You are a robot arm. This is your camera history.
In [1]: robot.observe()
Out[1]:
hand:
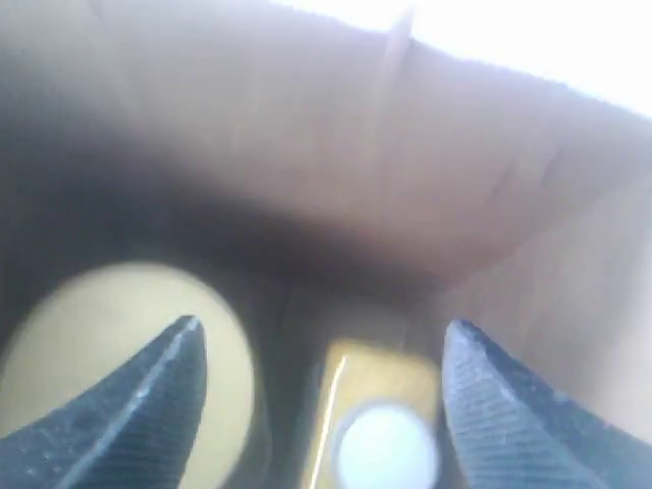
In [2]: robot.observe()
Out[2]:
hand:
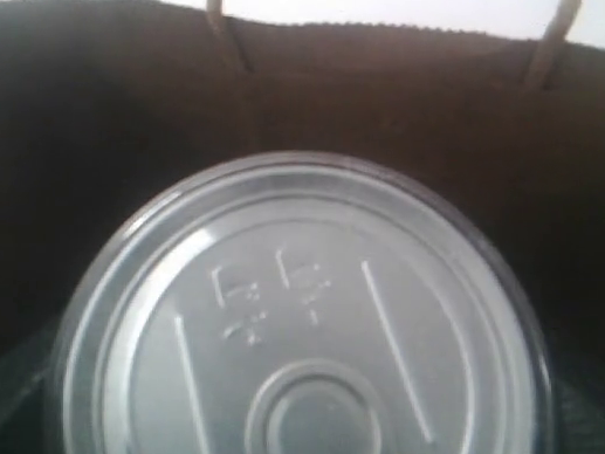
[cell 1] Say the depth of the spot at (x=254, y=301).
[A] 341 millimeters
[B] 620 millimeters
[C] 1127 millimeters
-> [A]
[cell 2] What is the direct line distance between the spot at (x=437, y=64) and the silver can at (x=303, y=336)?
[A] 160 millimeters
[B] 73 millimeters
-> [B]
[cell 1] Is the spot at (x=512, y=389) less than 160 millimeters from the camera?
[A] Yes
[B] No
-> [A]
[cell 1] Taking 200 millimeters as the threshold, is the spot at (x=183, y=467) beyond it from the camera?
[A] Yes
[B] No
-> [B]
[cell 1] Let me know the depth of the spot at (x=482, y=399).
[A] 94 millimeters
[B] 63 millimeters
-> [A]
